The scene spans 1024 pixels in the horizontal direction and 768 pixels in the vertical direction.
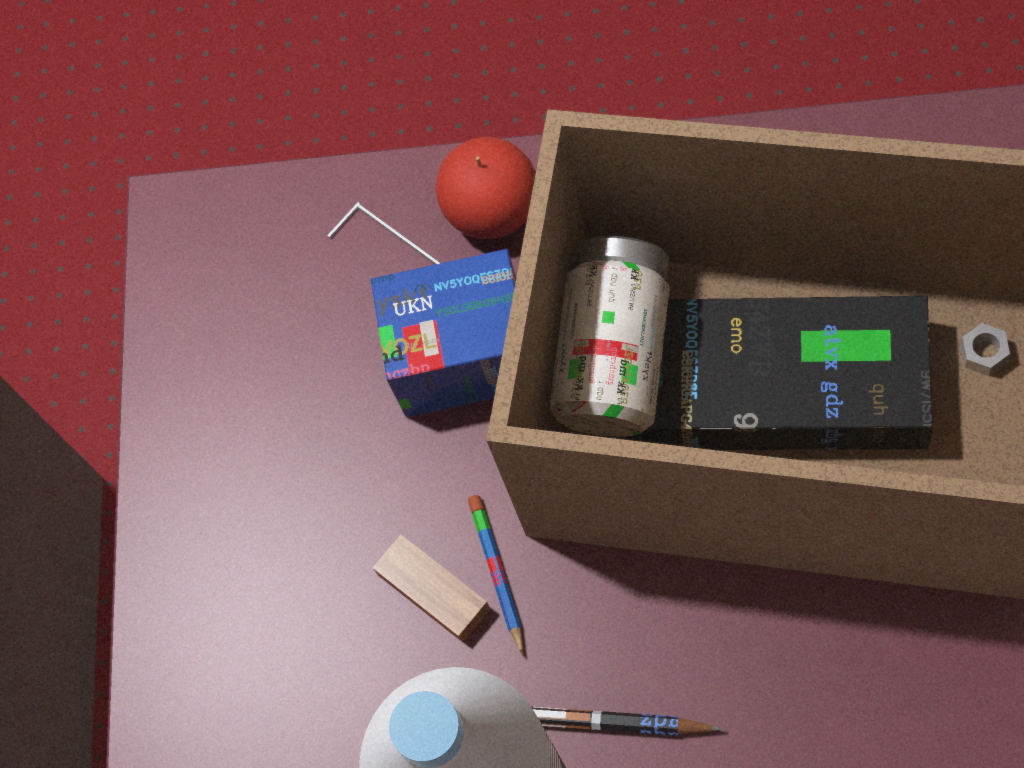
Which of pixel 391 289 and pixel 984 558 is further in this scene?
pixel 391 289

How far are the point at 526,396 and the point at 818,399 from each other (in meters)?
0.186

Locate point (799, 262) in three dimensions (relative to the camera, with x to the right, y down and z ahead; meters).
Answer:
(0.178, -0.075, 1.190)

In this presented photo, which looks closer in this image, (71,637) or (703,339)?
(703,339)

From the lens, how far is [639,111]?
1.958 meters

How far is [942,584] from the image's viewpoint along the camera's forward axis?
43.93 inches

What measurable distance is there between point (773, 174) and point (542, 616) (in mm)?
295

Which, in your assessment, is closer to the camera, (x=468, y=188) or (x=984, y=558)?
(x=984, y=558)

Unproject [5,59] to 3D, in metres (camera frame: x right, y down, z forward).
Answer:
(-0.550, -0.352, 2.084)

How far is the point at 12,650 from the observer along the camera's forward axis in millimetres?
1611

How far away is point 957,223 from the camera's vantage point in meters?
1.106

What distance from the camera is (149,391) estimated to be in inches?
48.76

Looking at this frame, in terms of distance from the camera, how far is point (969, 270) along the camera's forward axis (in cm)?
116.0

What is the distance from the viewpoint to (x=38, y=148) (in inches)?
80.17

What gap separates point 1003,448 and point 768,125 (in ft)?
0.866

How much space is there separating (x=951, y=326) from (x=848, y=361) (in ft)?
0.277

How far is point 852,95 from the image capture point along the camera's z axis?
76.12 inches
